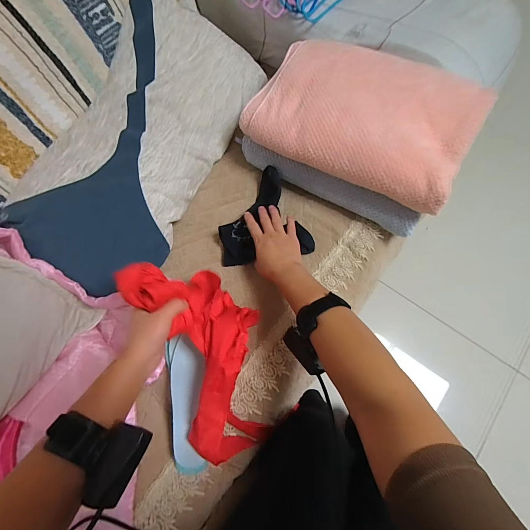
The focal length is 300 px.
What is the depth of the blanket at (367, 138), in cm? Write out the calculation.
Opposite edges: (272, 77), (464, 158)
Real span ≈ 34.3 cm
Apparent span = √((464 − 272)² + (158 − 77)²) = 208 px
Depth = focal length × real span ÷ apparent span = 300 × 34.3 ÷ 208 = 49.5 cm
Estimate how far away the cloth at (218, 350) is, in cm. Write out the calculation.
Opposite edges: (138, 263), (227, 460)
Real span ≈ 29.2 cm
Apparent span = √((227 − 138)² + (460 − 263)²) = 216 px
Depth = focal length × real span ÷ apparent span = 300 × 29.2 ÷ 216 = 40.6 cm
